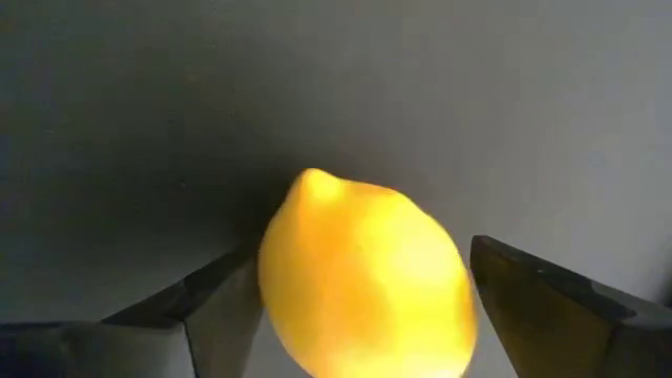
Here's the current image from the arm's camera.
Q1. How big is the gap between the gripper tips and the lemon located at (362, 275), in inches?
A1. approx. 1.3 in

